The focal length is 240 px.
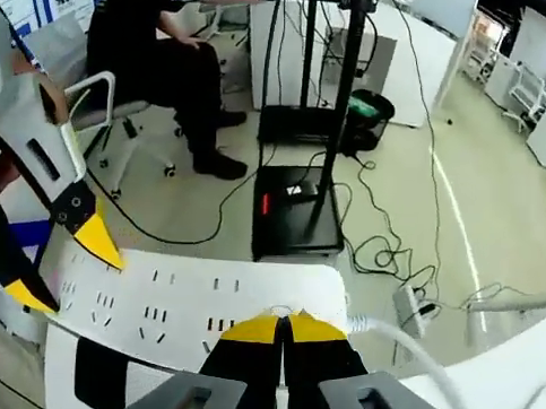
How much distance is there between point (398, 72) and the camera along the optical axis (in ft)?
3.727

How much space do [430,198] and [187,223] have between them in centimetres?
127.4

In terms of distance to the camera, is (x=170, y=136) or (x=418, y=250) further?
(x=170, y=136)

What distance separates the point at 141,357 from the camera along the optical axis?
4.01 inches

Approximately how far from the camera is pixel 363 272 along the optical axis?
0.899 m

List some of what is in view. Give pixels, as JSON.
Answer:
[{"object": "white cord", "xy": [419, 357]}]

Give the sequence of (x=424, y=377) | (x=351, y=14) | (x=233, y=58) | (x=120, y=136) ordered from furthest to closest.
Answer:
1. (x=233, y=58)
2. (x=120, y=136)
3. (x=351, y=14)
4. (x=424, y=377)

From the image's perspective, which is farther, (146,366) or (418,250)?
(418,250)

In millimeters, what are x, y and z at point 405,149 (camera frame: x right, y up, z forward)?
(840, 355, 1328)

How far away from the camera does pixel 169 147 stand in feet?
4.437

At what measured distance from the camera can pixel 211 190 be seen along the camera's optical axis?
116.3 centimetres

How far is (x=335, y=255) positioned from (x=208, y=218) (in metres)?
0.588

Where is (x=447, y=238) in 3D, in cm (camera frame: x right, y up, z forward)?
(88.1, -17.4, 96.7)

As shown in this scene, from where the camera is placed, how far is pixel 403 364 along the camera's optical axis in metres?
0.663

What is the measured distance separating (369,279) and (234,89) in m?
1.596

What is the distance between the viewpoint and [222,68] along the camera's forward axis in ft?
6.349

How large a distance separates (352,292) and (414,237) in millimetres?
423

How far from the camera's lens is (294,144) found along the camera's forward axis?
1332 millimetres
